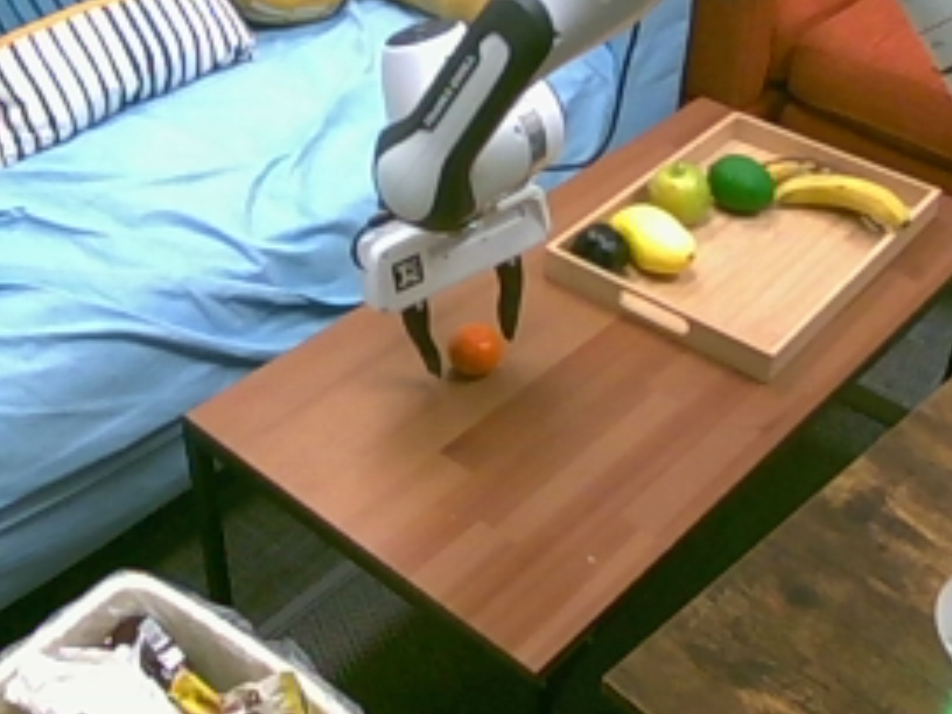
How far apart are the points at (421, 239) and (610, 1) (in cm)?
36.8
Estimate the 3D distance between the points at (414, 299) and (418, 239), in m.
0.06
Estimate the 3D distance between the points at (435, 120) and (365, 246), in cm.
22.4
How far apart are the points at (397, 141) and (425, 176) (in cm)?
3.9
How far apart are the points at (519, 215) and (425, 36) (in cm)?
22.5
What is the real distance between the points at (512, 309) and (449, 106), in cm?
36.6
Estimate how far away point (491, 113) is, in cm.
104.9
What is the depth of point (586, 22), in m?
1.00
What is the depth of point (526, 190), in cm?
132.0
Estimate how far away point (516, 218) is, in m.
1.34
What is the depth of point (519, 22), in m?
1.00
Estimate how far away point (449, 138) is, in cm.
108.3
